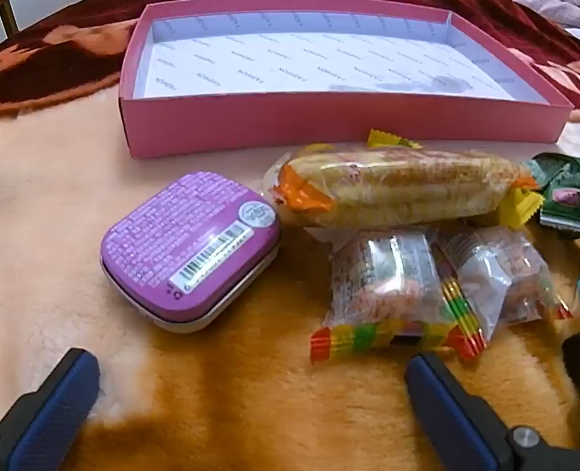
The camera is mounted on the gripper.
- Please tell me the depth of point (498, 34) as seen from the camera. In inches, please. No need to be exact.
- approx. 17 in
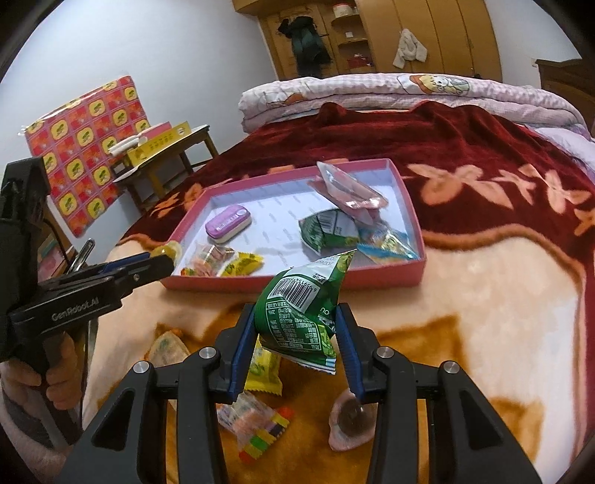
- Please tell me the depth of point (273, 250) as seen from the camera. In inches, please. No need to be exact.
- approx. 10 in
